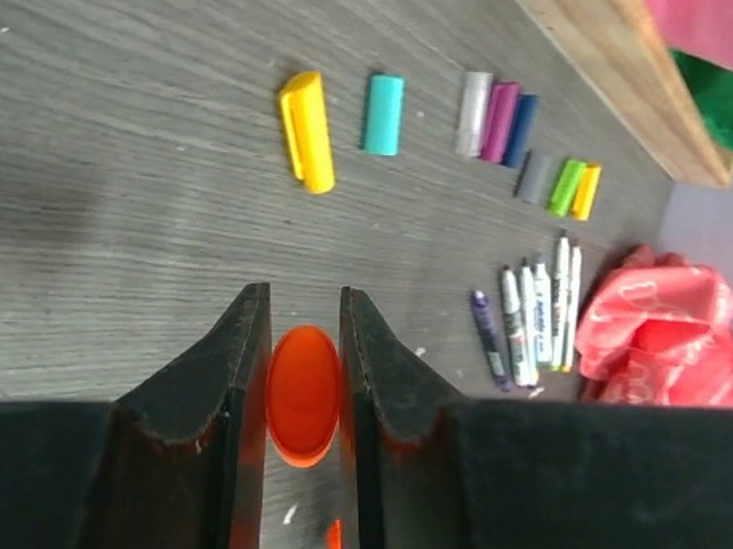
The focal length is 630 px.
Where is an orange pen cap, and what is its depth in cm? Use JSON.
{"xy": [304, 394], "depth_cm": 11.9}
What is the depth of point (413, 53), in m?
0.259
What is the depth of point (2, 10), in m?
0.137
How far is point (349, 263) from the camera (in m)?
0.263
